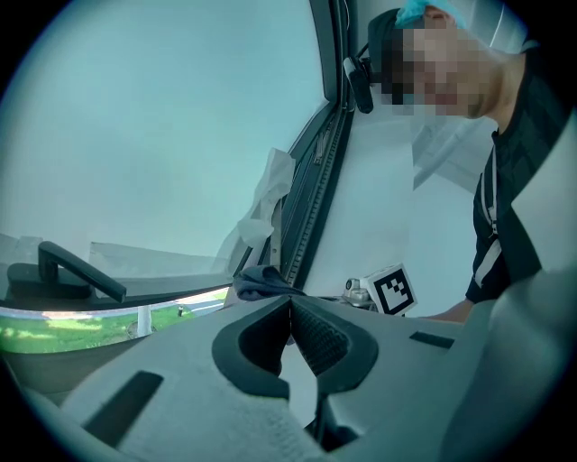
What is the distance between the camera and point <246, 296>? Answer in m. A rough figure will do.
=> 0.17m.
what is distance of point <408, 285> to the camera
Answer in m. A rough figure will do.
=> 0.14m.
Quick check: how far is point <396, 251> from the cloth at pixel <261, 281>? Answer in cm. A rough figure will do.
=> 37cm.
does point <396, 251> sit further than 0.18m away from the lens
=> Yes.
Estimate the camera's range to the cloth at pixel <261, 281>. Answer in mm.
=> 182mm.
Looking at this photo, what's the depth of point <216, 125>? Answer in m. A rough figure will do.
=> 0.18m.
